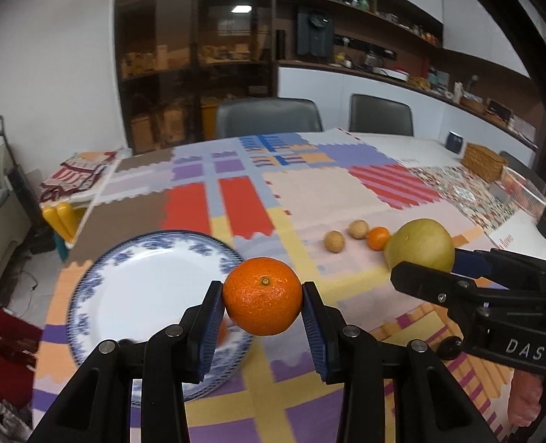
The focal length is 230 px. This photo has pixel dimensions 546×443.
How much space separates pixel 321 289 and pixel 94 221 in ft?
1.24

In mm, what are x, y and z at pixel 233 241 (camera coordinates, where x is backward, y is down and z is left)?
(-299, 26, 52)

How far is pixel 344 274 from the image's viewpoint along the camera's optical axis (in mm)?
261

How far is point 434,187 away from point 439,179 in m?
0.09

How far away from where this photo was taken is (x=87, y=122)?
3.555 feet

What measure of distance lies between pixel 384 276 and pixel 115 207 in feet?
1.46

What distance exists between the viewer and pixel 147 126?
1.10 m

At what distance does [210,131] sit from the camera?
118.8cm

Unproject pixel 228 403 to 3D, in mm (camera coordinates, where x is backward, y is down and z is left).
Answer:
(-144, 147, 34)

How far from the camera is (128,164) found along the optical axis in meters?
0.52

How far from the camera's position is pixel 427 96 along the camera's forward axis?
1.33 meters

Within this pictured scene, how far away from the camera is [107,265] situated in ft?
0.77

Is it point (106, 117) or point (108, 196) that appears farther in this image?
point (106, 117)

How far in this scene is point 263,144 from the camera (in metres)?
0.60

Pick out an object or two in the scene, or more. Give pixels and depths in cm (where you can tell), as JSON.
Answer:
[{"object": "wicker basket", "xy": [486, 160]}, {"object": "patchwork tablecloth", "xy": [321, 194], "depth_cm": 40.1}, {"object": "folded cloth", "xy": [75, 176], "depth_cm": 95.7}, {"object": "pear", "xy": [420, 244], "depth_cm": 12.8}, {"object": "blue-and-white plate", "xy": [143, 285], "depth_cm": 22.7}, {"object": "dark cup", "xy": [454, 141]}]

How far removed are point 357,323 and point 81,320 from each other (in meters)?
0.29

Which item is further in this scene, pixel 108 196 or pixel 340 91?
pixel 340 91

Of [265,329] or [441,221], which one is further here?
[441,221]
